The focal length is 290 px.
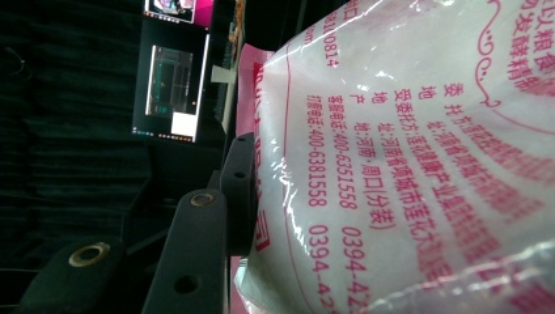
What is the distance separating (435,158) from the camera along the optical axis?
0.09 metres

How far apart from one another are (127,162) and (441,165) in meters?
2.09

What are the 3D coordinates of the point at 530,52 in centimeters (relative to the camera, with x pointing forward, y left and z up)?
(10.7, -9.6, 4.0)

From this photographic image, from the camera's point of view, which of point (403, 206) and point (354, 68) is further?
point (354, 68)

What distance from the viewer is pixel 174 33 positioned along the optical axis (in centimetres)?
157.2

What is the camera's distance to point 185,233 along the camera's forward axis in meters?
0.06

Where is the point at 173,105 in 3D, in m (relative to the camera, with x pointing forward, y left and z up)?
(1.636, 0.601, 0.300)

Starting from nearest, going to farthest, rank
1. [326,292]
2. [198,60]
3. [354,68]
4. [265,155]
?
[326,292] < [265,155] < [354,68] < [198,60]

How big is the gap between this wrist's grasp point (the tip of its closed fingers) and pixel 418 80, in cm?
7.2

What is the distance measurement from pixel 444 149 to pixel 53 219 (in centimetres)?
244.2

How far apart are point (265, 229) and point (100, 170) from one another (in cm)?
215.8

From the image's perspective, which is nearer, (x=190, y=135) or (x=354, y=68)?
(x=354, y=68)

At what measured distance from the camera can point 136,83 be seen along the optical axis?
5.226 feet

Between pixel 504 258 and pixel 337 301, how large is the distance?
40mm

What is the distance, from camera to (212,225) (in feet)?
0.22

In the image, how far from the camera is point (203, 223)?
67 millimetres

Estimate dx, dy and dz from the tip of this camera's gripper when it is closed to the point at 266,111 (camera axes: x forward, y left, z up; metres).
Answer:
(0.001, 0.014, 0.020)

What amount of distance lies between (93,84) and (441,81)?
210.3cm

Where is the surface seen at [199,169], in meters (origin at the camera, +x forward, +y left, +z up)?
(1.844, 0.506, -0.079)

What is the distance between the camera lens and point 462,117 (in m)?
0.11

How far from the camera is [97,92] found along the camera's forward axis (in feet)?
5.87

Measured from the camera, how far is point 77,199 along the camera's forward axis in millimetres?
1904

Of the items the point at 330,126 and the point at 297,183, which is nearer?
the point at 297,183

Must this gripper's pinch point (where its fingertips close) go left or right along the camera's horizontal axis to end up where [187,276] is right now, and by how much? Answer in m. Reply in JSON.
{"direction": "left", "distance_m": 0.026}

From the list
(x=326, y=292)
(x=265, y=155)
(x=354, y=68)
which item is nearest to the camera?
(x=326, y=292)

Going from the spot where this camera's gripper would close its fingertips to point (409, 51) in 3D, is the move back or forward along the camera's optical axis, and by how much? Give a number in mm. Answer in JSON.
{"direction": "forward", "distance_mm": 28}
